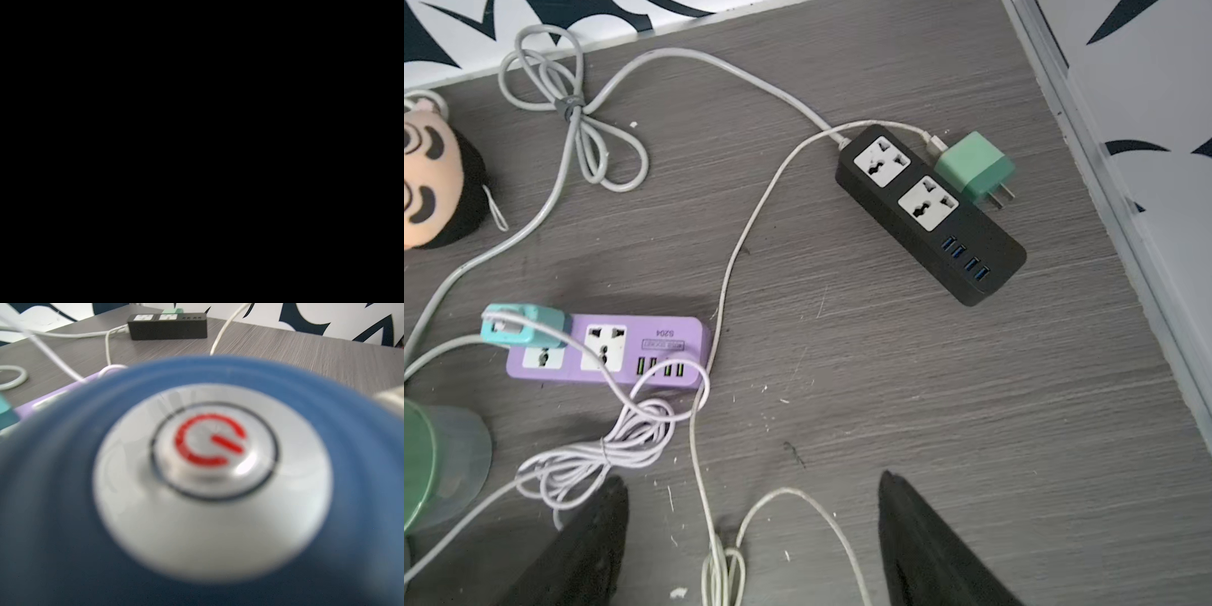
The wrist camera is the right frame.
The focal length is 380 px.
Q: How far is the green adapter at (974,165) from where the picture was taken in mm? Return JSON.
A: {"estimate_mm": 312}
Q: To line the hand up with the green adapter at (974,165), how far left or right, and how far up or down in mm? Return JSON. Positive means left and up.
A: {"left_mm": -176, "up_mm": 26}
Q: Please report the distance between the fingertips and the teal adapter at (518,332). (Unit: mm) Return JSON.
A: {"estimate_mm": 234}
Q: how far to the purple power strip at (612,349) from the fingertips
(Unit: mm) Return JSON.
A: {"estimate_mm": 229}
